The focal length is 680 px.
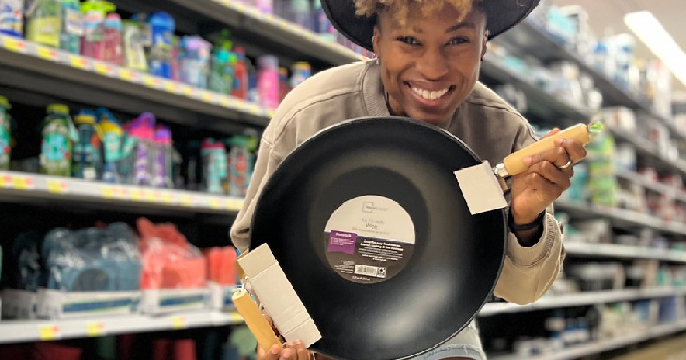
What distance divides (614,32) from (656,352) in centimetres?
369

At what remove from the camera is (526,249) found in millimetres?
1063

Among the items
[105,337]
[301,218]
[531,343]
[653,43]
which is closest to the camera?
[301,218]

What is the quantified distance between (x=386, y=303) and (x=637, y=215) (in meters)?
5.39

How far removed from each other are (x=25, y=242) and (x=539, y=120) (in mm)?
3947

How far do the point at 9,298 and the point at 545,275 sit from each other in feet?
5.63

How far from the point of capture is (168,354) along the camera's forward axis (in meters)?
2.52

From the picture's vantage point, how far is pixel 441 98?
109cm

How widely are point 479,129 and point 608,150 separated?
414 cm

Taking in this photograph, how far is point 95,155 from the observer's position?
7.40 feet

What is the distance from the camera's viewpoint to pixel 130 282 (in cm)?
223

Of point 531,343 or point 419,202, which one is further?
point 531,343

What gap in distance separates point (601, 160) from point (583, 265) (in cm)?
80

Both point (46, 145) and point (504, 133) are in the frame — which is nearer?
point (504, 133)

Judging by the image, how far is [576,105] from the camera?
15.7 ft

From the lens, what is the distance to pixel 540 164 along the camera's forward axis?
936mm

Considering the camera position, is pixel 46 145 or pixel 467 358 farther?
pixel 46 145

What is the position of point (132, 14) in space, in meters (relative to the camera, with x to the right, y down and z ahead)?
(-0.84, -0.66, 2.79)

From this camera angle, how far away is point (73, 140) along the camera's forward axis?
7.27 ft

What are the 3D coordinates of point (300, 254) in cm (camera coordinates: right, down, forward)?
(-6, 11, 104)

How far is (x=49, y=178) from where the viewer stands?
2.06 meters

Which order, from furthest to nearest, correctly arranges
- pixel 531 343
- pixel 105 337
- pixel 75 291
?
pixel 531 343
pixel 105 337
pixel 75 291

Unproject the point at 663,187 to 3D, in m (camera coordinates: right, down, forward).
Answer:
(3.28, 0.07, 6.81)
